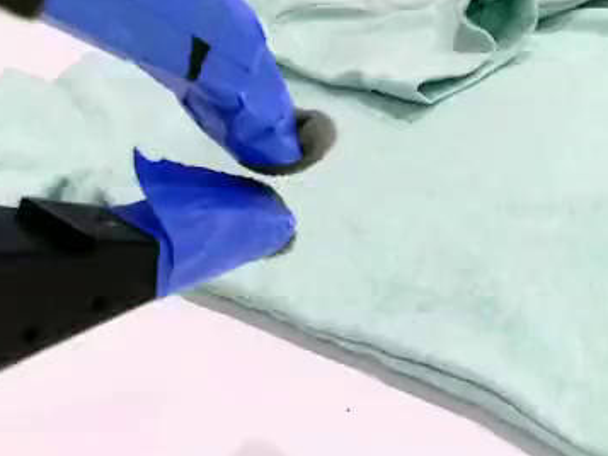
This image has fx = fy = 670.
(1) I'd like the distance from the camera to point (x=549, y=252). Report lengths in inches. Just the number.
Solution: 9.9
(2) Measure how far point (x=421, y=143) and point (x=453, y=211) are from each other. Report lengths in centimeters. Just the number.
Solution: 5.8
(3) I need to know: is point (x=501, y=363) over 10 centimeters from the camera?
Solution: Yes.
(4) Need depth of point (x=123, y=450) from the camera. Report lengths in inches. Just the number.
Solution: 8.5
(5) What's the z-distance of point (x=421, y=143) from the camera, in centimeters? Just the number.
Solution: 32.4
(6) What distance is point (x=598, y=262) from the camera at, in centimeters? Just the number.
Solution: 24.1
